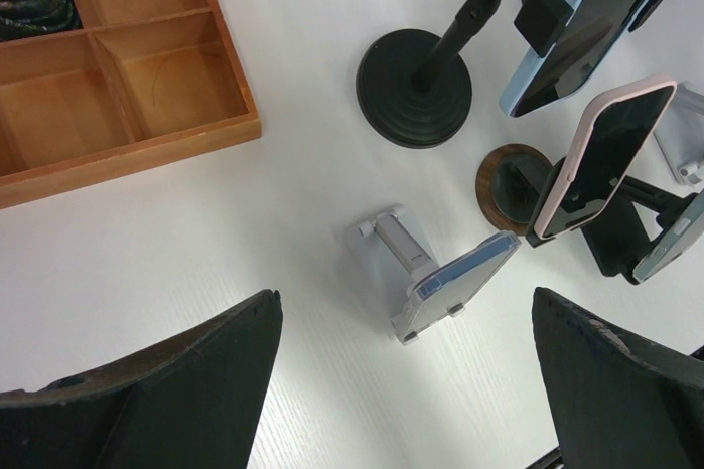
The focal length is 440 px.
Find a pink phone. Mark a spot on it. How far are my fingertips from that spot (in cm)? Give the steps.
Where the fingertips would meet: pixel (403, 297), depth ≈ 14.9 cm
Pink phone: pixel (623, 111), depth ≈ 28.8 cm
Forward = object depth - fingertip depth = 28.8 - 14.9 = 13.9 cm
Right of the fingertips ≈ 14.4 cm
Down from the fingertips ≈ -10.6 cm
Straight-line distance = √(forward² + right² + down²) = √(13.9² + 14.4² + (-10.6)²) = 22.6 cm
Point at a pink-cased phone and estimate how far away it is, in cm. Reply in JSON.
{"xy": [656, 83], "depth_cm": 28.5}
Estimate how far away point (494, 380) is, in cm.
42.3
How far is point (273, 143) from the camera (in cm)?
37.5
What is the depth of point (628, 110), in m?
0.290
